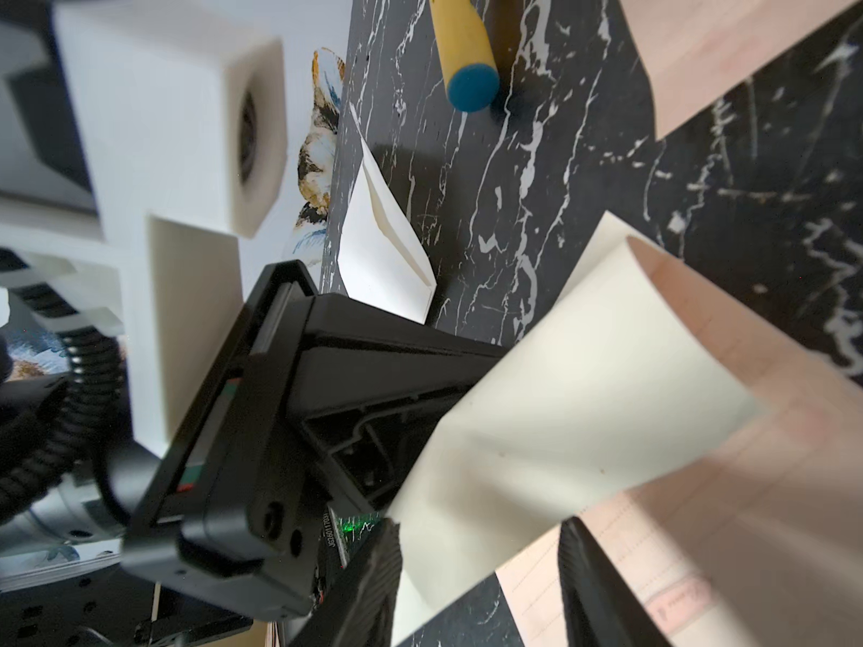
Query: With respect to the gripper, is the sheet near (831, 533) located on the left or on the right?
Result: right
